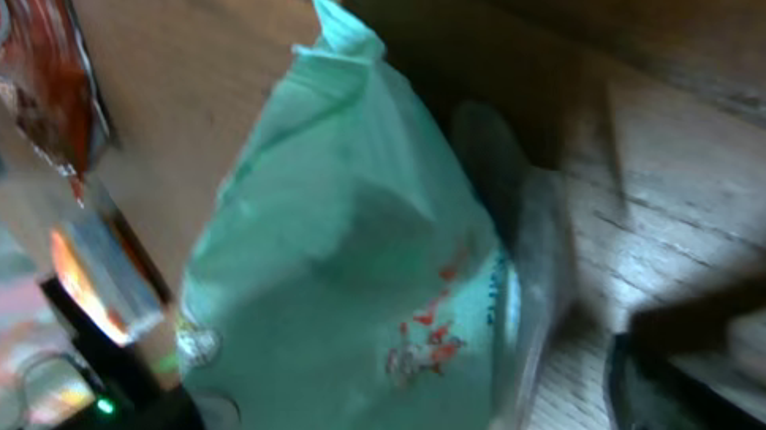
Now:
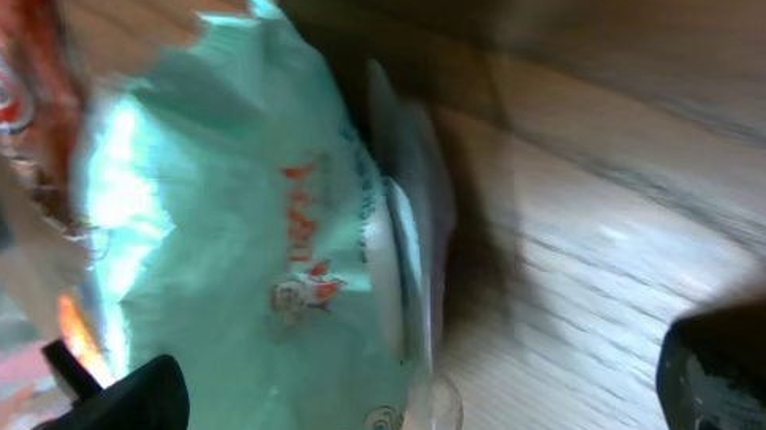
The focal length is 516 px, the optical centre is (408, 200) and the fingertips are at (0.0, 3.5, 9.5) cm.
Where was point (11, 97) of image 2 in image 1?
out of view
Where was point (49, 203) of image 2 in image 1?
[34, 130]
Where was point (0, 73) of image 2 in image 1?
out of view
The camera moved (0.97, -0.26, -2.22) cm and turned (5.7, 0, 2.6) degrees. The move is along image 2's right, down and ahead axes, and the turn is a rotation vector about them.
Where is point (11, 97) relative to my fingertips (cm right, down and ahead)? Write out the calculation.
In image 1: out of view, so can't triangulate
Depth ≈ 21.1 cm
Right of the camera ≈ -16.5 cm
Down from the camera ≈ -4.3 cm
From the fingertips = (right, down, depth) - fingertips = (-16.5, -4.3, 21.1) - (0.0, 3.5, 9.5) = (-16.5, -7.8, 11.6) cm
Would closing now pinch that exact spot? no
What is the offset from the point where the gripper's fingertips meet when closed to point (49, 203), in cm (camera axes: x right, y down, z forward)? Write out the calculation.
In image 1: (34, 130)
Lens distortion: small
Corrected for the turn = (34, 130) rotated by (-5.7, 0, -2.6) degrees = (35, 199)
Disparity in x = 35 - 49 = -14 px
Pixels from centre = 35 - 408 = -373 px
Depth = (focal length * move right - pixels from centre * move ahead) / disparity = (516 * 0.97 - (-373) * (-2.22)) / (-14) = (500.52 - 828.06) / (-14) = -327.54 / (-14) = 23.4 cm
Right of the camera ≈ -16.5 cm
Down from the camera ≈ 0.1 cm
From the fingertips = (right, down, depth) - fingertips = (-16.5, 0.1, 23.4) - (0.0, 3.5, 9.5) = (-16.5, -3.4, 13.9) cm
Would closing now pinch that exact spot? no
